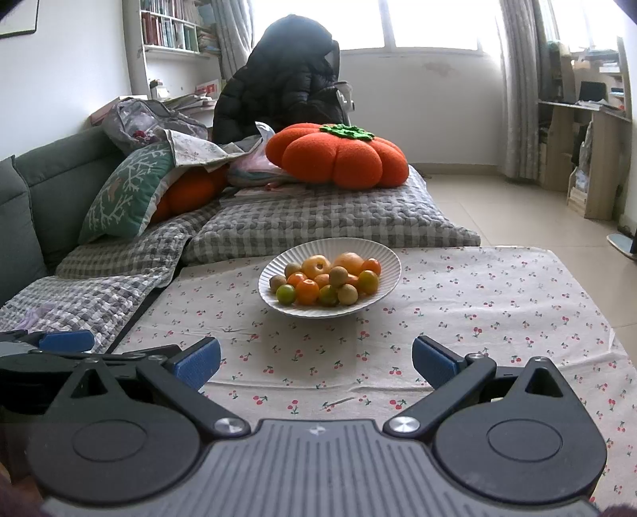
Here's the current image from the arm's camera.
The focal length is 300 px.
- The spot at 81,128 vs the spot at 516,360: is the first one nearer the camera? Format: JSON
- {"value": false}
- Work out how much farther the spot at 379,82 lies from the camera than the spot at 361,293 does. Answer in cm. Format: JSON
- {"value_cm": 160.5}
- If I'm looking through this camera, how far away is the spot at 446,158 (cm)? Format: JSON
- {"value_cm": 220.7}
